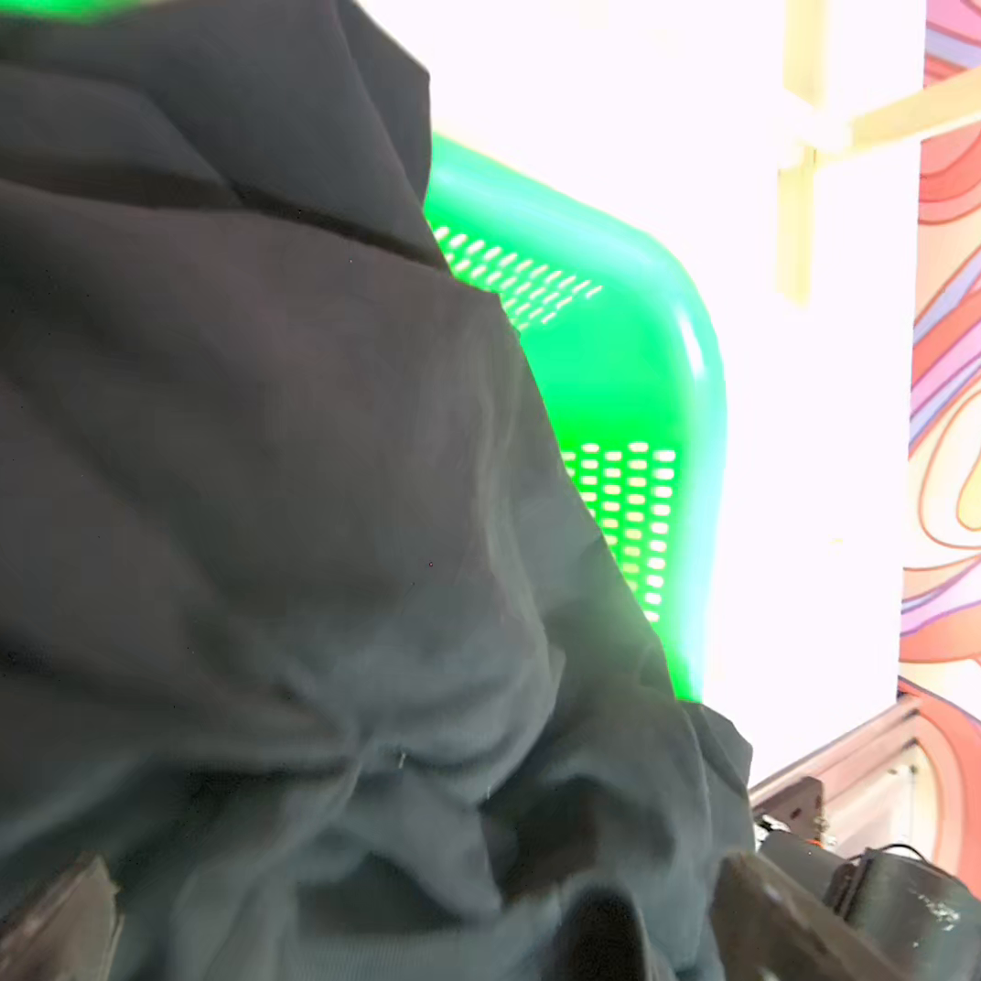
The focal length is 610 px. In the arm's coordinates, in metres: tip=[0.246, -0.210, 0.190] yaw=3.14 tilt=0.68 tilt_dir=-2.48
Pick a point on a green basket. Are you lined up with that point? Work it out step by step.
Green basket: pixel (601, 303)
Where the gripper would land if lowered vertically: (314, 793)
Offset right in the image ≈ 0.150 m
Offset up in the image ≈ 0.127 m
Image right, in the arm's axes = (cos(yaw), sin(yaw)) = (cos(3.14), sin(3.14)) = (-1.000, 0.002)
Image up, in the arm's axes = (-sin(yaw), cos(yaw)) = (-0.002, -1.000)
Move = offset right × image right + offset up × image up = 0.150 × (-1.000, 0.002) + 0.127 × (-0.002, -1.000) = (-0.150, -0.127) m
New position = tip + move = (0.246, -0.210) + (-0.150, -0.127) = (0.096, -0.337) m
Length of the move = √((-0.150)² + (-0.127)²) = 0.197 m
Lined up (within 0.02 m)? 0.197 ≥ 0.02, so no
